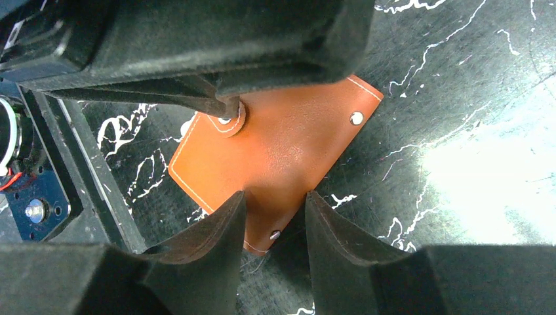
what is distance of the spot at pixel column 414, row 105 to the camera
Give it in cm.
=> around 13.5 centimeters
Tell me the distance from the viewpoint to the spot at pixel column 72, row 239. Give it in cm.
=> around 23.2 centimeters
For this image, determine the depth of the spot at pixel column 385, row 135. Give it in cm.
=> around 14.0 centimeters
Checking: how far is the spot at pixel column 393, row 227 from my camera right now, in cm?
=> around 13.8 centimeters
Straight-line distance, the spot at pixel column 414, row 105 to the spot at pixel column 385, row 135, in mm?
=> around 19 millimeters
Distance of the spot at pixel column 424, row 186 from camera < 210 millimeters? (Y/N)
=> Y
